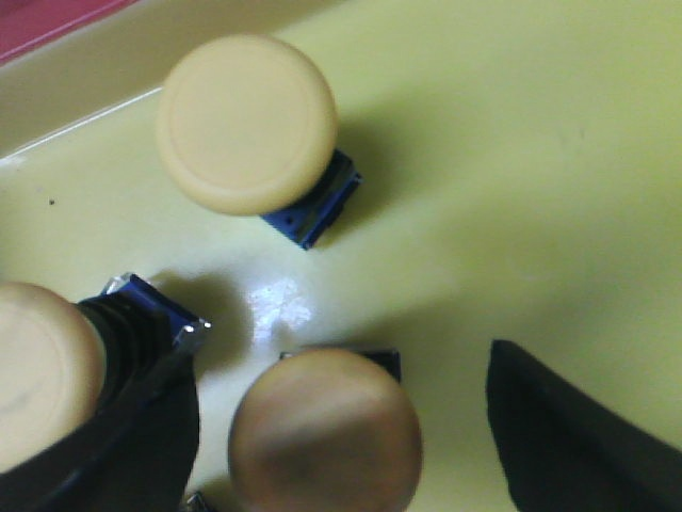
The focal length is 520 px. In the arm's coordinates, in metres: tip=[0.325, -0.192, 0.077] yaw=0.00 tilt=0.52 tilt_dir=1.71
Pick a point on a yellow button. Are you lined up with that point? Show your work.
Yellow button: pixel (247, 123)
Going straight down, the gripper lands at: (351, 387)
Error right in the picture ≈ -0.020 m
Error up in the picture ≈ 0.056 m
Picture right, in the arm's axes = (cos(yaw), sin(yaw)) = (cos(0.00), sin(0.00)) = (1.000, 0.000)
Picture up, in the arm's axes = (-sin(yaw), cos(yaw)) = (0.000, 1.000)
Move = error right * picture right + error up * picture up = -0.020 * (1.000, 0.000) + 0.056 * (0.000, 1.000) = (-0.020, 0.056) m
New position = tip + move = (0.325, -0.192) + (-0.020, 0.056) = (0.305, -0.136) m
Distance to move = sqrt((-0.020)^2 + 0.056^2) = 0.059 m
Lined up (within 0.02 m)? 0.059 >= 0.02, so no
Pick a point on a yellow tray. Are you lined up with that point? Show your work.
Yellow tray: pixel (513, 128)
Going straight down, the gripper lands at: (351, 387)
Error right in the picture ≈ 0.054 m
Error up in the picture ≈ 0.081 m
Picture right, in the arm's axes = (cos(yaw), sin(yaw)) = (cos(0.00), sin(0.00)) = (1.000, 0.000)
Picture up, in the arm's axes = (-sin(yaw), cos(yaw)) = (0.000, 1.000)
Move = error right * picture right + error up * picture up = 0.054 * (1.000, 0.000) + 0.081 * (0.000, 1.000) = (0.054, 0.081) m
New position = tip + move = (0.325, -0.192) + (0.054, 0.081) = (0.379, -0.111) m
Distance to move = sqrt(0.054^2 + 0.081^2) = 0.097 m
Lined up (within 0.02 m)? 0.097 >= 0.02, so no
